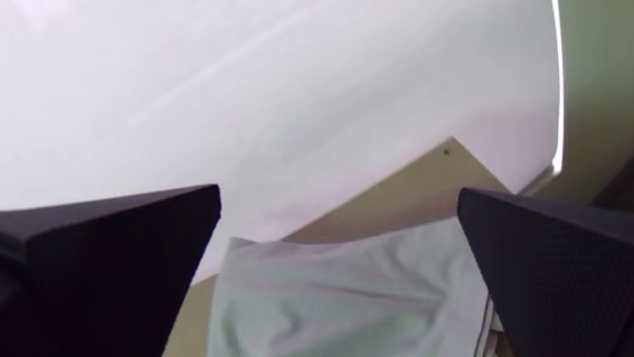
Between the spot at pixel <359, 0> and the spot at pixel <187, 334>, which is nearer the lens?
spot at pixel <359, 0>

What distance is the spot at pixel <87, 121> from the camera at (mm)? Number only.
357

Say the depth of the spot at pixel <394, 36>. I need it in mm. Number only.
411

What's the camera's distance to the spot at pixel <238, 348> (mm)? Number only.
411

